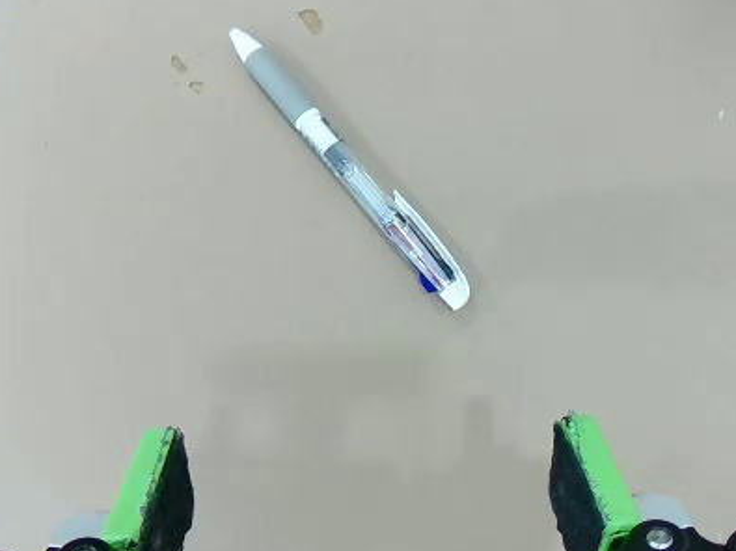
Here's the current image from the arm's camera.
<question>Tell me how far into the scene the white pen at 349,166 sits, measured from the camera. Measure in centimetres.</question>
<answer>Roughly 24.4 centimetres.</answer>
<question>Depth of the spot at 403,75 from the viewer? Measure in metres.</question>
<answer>Looks like 0.253 metres.</answer>
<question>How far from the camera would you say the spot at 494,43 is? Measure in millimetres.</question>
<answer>I'd say 250 millimetres.</answer>
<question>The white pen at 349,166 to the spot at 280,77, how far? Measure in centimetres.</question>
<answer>Best guess: 4.6 centimetres.</answer>
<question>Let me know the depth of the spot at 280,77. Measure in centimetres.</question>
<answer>25.2 centimetres, roughly.</answer>
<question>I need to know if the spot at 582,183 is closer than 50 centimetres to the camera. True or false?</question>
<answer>true</answer>
